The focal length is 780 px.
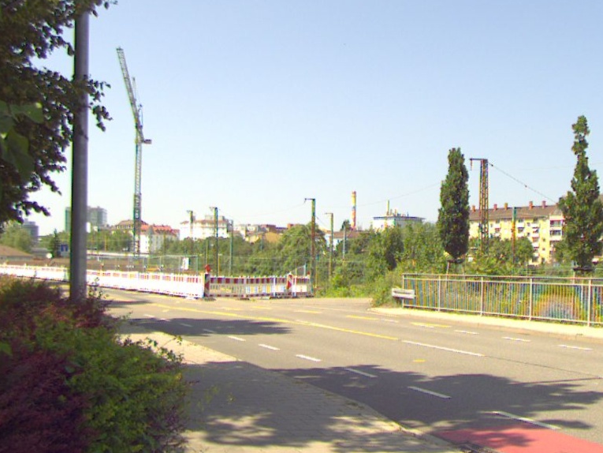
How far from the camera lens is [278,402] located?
7694mm

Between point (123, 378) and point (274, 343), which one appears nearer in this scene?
point (123, 378)

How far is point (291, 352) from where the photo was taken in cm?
1322

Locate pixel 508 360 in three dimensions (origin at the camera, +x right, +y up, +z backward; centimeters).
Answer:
(340, -210, -1237)

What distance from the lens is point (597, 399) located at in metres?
8.75

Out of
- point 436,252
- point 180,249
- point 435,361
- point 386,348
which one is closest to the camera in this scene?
point 435,361

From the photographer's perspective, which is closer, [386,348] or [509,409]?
[509,409]

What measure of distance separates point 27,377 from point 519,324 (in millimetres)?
18328

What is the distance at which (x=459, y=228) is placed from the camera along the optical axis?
101ft

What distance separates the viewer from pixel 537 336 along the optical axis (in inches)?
674

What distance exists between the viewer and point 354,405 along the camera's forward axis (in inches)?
309

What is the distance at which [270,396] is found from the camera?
8.03 metres

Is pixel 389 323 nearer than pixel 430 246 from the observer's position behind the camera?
Yes

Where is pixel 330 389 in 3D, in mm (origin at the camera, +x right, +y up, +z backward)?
(341, -1793, -8760)

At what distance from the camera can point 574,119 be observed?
2376cm

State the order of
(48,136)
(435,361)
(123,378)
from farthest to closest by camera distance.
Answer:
1. (435,361)
2. (48,136)
3. (123,378)

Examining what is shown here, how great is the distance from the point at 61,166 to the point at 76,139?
24.0 inches

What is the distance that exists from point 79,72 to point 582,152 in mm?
18996

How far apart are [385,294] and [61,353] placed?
2766 centimetres

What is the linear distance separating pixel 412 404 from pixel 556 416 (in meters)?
1.57

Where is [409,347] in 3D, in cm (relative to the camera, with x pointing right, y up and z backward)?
(202, -217, -1424)

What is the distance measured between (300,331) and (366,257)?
36.0m

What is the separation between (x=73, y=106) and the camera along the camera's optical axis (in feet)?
27.1
